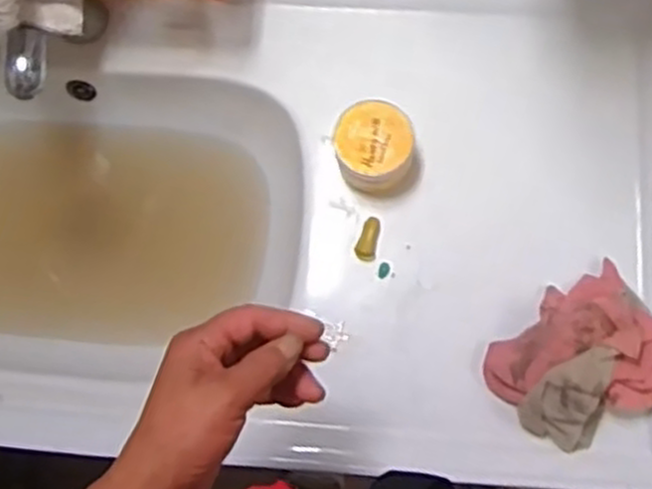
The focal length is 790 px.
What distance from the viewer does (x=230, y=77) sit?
75.3 centimetres

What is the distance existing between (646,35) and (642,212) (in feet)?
0.534

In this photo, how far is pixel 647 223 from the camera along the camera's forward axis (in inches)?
26.93

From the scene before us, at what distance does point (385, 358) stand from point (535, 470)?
14.9 cm

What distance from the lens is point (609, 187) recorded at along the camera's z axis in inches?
27.38

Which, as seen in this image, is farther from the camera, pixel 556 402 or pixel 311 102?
pixel 311 102

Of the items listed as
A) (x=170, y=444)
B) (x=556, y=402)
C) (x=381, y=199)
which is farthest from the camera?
(x=381, y=199)

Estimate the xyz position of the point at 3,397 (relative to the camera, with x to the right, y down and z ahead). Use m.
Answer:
(-0.279, 0.129, 0.718)

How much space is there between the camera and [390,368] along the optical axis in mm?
687

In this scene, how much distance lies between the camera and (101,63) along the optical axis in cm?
77.4

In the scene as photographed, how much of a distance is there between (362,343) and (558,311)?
0.166 metres

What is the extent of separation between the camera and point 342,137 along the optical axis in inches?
26.35

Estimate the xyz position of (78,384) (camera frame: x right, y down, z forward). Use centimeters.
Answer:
(-22.1, 12.2, 73.6)

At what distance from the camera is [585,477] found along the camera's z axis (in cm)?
65.3

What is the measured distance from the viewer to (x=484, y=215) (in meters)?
0.709

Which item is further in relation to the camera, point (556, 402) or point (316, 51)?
point (316, 51)

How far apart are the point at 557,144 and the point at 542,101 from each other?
1.66 inches

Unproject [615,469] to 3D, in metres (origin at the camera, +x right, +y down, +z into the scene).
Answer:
(0.234, 0.178, 0.653)

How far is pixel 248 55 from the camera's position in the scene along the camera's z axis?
2.470ft

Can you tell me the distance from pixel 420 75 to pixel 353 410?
30.9 centimetres

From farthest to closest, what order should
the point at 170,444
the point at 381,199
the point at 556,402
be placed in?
the point at 381,199
the point at 556,402
the point at 170,444

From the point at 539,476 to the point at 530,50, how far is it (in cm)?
37.2
